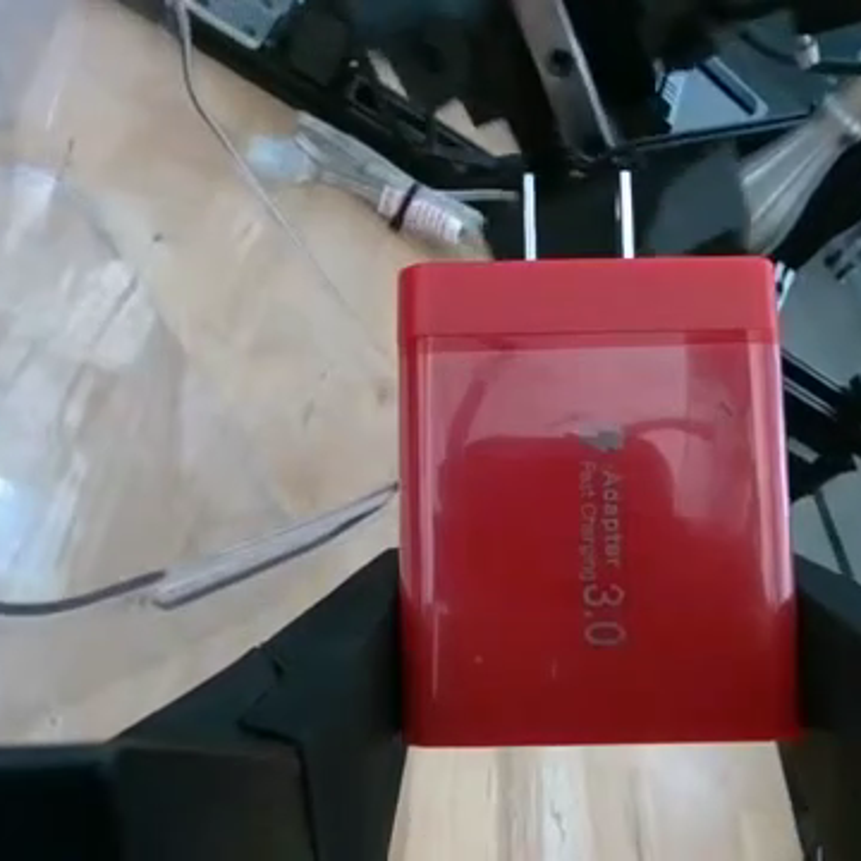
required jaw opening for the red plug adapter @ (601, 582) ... 5 cm
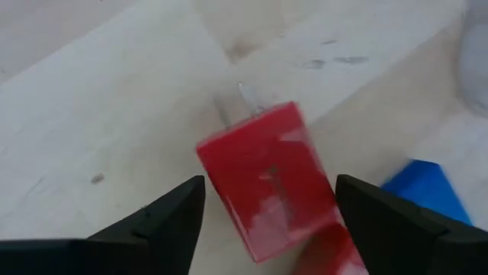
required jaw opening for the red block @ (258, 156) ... 4 cm
